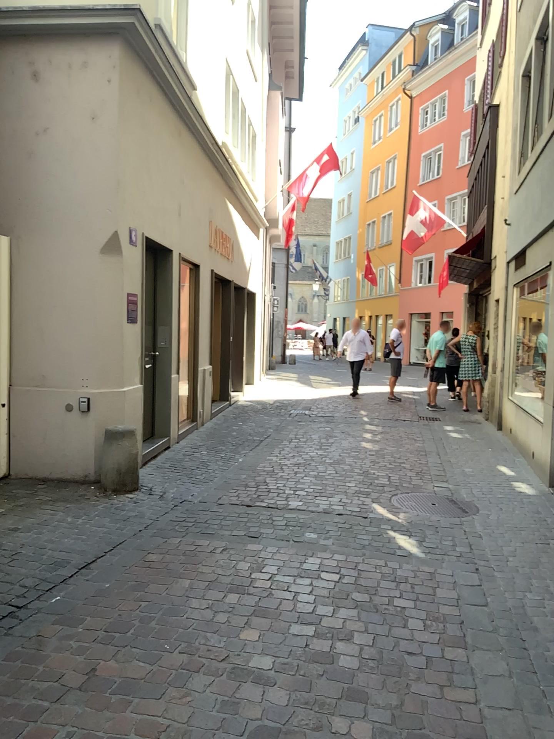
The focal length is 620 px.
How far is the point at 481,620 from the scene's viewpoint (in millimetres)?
3127

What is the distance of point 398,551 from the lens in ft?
13.4

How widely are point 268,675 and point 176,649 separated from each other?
1.44 feet

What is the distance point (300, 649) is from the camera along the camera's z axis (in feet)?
9.01

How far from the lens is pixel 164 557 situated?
378 centimetres

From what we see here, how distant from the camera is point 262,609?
3.13 meters

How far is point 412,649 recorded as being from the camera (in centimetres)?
281

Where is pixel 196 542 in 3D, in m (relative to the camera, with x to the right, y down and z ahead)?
(-0.54, 1.15, 4.07)

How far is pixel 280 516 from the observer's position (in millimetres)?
4715

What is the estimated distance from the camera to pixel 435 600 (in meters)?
3.34

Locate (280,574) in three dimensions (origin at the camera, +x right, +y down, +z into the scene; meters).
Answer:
(0.01, 1.20, 3.59)

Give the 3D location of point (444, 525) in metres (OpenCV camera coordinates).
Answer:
(1.25, 1.19, 4.65)

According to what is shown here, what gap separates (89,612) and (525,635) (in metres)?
2.13

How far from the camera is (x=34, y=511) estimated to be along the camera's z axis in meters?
4.65
